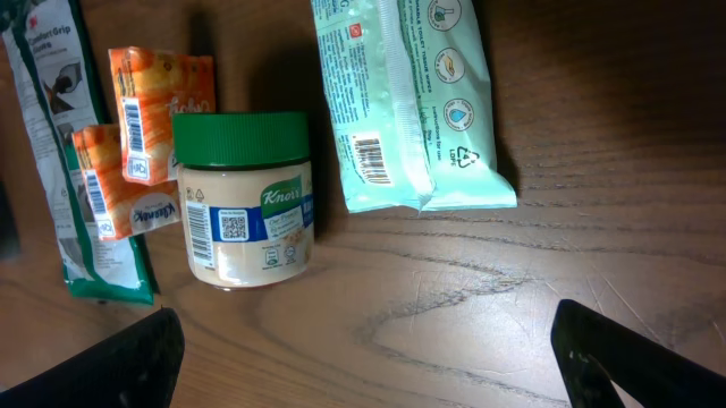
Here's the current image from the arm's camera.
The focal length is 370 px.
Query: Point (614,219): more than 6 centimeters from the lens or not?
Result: Yes.
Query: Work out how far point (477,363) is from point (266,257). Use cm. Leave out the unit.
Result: 12.3
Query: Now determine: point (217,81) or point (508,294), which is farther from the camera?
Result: point (217,81)
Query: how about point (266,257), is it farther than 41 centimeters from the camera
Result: No.
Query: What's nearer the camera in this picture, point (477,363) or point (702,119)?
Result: point (702,119)
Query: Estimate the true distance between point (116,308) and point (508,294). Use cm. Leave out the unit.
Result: 38.1
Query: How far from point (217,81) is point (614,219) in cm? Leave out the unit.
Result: 22.9
